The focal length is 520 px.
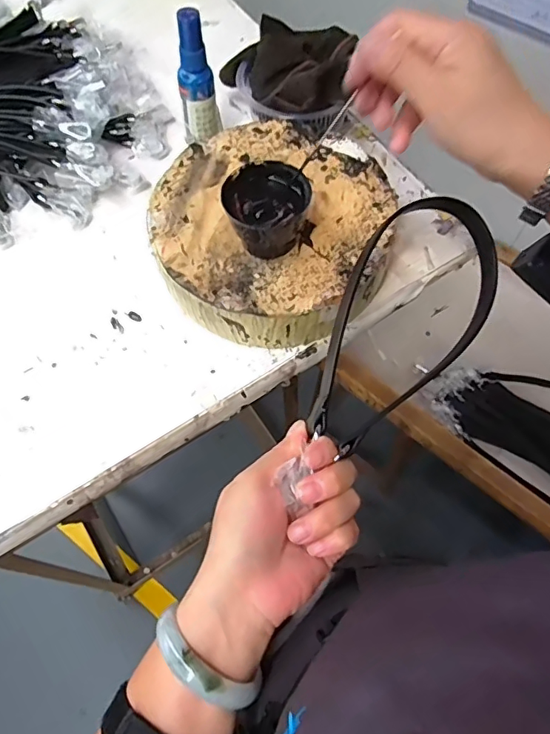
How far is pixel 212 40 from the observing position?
0.602m

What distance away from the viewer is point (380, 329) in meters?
0.943

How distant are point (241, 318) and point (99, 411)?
137 mm

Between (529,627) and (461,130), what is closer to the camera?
(529,627)

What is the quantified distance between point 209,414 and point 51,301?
176 millimetres

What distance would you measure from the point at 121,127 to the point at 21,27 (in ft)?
0.592

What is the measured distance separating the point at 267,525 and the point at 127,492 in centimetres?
117.5

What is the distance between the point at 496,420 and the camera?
2.799ft

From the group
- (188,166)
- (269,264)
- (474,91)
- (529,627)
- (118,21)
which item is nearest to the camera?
(529,627)

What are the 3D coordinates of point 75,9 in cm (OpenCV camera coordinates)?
(-21.9, -39.1, 57.6)

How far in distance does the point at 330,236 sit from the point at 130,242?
0.187m

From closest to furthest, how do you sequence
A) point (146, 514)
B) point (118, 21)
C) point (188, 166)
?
point (188, 166), point (118, 21), point (146, 514)

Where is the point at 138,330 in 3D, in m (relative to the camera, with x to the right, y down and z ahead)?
(-0.116, -0.031, 0.444)

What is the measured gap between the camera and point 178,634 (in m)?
0.267

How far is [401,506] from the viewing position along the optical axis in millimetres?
1334

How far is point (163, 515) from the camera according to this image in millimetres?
1377

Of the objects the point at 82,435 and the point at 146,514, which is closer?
the point at 82,435

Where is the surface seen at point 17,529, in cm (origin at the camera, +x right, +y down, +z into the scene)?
(-18.7, 11.8, 37.8)

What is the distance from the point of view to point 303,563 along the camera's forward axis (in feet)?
0.972

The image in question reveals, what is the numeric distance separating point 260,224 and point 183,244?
0.229ft

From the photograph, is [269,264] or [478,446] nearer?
[269,264]

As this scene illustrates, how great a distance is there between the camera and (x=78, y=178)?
18.71 inches

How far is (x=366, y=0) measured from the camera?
0.822 meters
